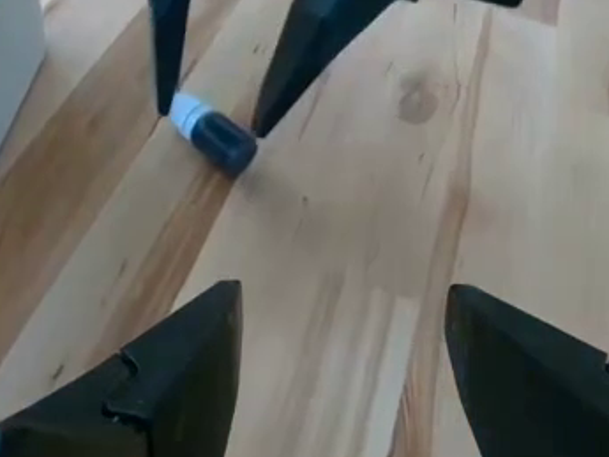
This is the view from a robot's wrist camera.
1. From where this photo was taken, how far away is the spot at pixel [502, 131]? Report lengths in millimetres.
About 289 millimetres.
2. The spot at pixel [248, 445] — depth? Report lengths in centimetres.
About 19.1 centimetres.
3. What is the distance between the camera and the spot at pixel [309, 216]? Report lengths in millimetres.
About 244 millimetres.
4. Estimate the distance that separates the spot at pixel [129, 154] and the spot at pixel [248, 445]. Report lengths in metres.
About 0.133 metres.
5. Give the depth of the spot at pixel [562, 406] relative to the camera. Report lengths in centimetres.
About 7.0 centimetres.
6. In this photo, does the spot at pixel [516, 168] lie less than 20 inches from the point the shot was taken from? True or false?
True.
